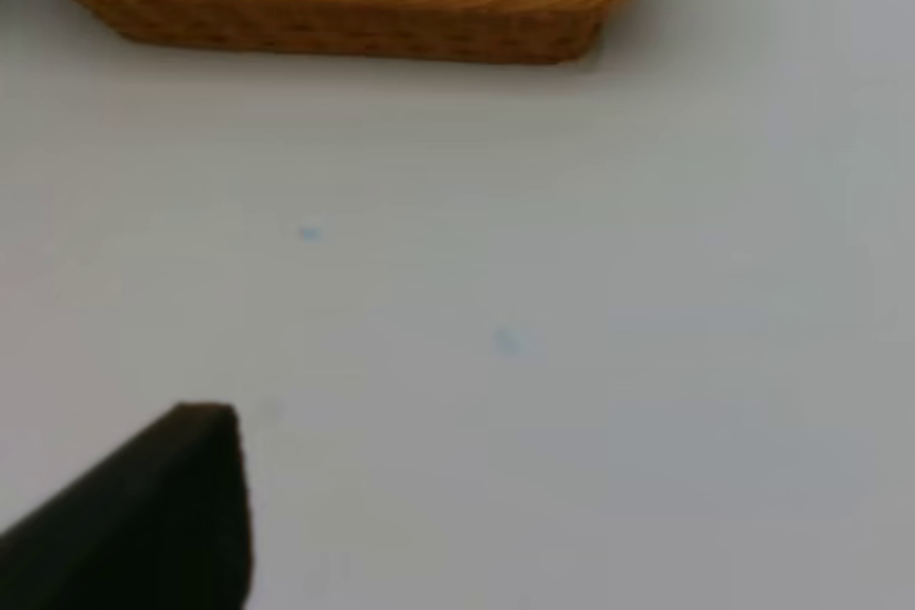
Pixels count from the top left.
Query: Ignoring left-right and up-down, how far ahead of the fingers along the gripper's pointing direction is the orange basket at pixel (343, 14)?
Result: around 40.4 cm
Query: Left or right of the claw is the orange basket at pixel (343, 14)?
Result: left
